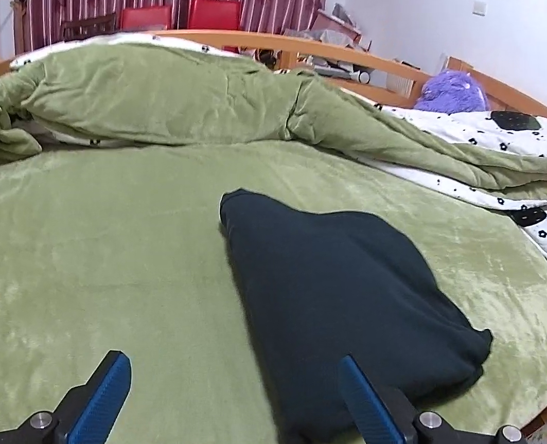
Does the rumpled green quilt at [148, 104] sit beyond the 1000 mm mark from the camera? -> no
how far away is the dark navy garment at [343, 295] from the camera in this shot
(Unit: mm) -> Roughly 301 mm.
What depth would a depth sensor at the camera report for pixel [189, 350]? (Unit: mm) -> It's roughly 296 mm from the lens.
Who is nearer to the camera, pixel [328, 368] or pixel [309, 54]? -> pixel [328, 368]
